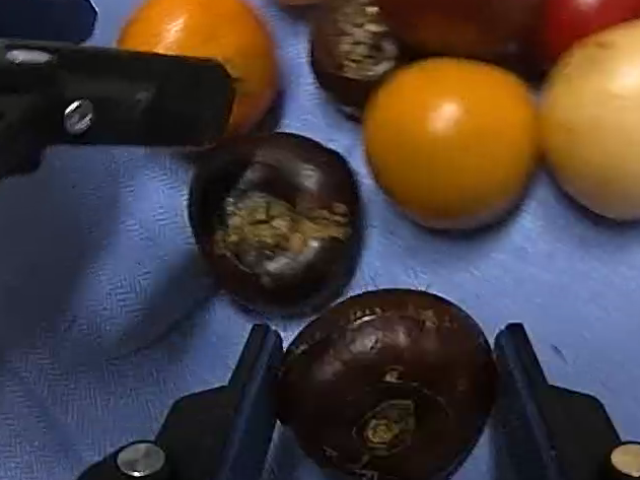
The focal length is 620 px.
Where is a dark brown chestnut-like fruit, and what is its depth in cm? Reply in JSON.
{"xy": [385, 388], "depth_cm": 10.3}
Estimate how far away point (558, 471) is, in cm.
7.6
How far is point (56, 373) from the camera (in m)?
0.170
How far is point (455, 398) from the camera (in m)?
0.105
